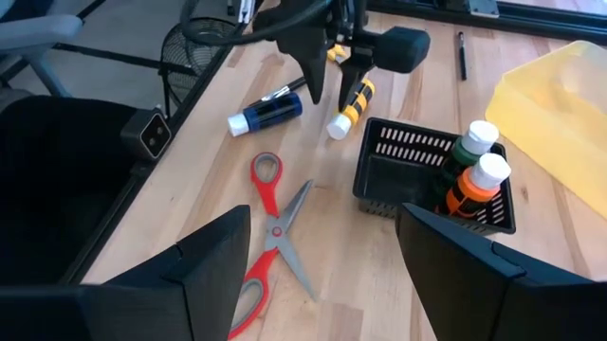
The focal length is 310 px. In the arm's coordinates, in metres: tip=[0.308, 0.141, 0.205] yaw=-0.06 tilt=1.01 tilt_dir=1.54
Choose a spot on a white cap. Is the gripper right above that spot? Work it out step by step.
White cap: at (489, 171)
Going straight down, the gripper lands at: (322, 330)
Offset right in the picture ≈ 0.146 m
Offset up in the picture ≈ 0.106 m
Picture right, in the arm's axes = (cos(yaw), sin(yaw)) = (cos(-0.06), sin(-0.06)) = (0.998, -0.060)
Picture up, in the arm's axes = (-sin(yaw), cos(yaw)) = (0.060, 0.998)
Move = offset right × picture right + offset up × picture up = 0.146 × (0.998, -0.060) + 0.106 × (0.060, 0.998) = (0.152, 0.097) m
New position = tip + move = (0.308, 0.141) + (0.152, 0.097) = (0.460, 0.238) m
Length of the move = √(0.152² + 0.097²) = 0.180 m
Lined up (within 0.02 m)? 0.180 ≥ 0.02, so no
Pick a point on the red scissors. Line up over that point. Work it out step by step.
Red scissors: at (279, 223)
Going straight down, the gripper lands at: (322, 330)
Offset right in the picture ≈ -0.043 m
Offset up in the picture ≈ 0.105 m
Picture right, in the arm's axes = (cos(yaw), sin(yaw)) = (cos(-0.06), sin(-0.06)) = (0.998, -0.060)
Picture up, in the arm's axes = (-sin(yaw), cos(yaw)) = (0.060, 0.998)
Move = offset right × picture right + offset up × picture up = -0.043 × (0.998, -0.060) + 0.105 × (0.060, 0.998) = (-0.037, 0.107) m
New position = tip + move = (0.308, 0.141) + (-0.037, 0.107) = (0.271, 0.248) m
Length of the move = √((-0.037)² + 0.107²) = 0.113 m
Lined up before moving (within 0.02 m)? 0.113 ≥ 0.02, so no
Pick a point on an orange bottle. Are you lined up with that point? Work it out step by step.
Orange bottle: at (475, 188)
Going straight down, the gripper lands at: (322, 330)
Offset right in the picture ≈ 0.142 m
Offset up in the picture ≈ 0.103 m
Picture right, in the arm's axes = (cos(yaw), sin(yaw)) = (cos(-0.06), sin(-0.06)) = (0.998, -0.060)
Picture up, in the arm's axes = (-sin(yaw), cos(yaw)) = (0.060, 0.998)
Move = offset right × picture right + offset up × picture up = 0.142 × (0.998, -0.060) + 0.103 × (0.060, 0.998) = (0.148, 0.094) m
New position = tip + move = (0.308, 0.141) + (0.148, 0.094) = (0.456, 0.235) m
Length of the move = √(0.148² + 0.094²) = 0.175 m
Lined up (within 0.02 m)? 0.175 ≥ 0.02, so no
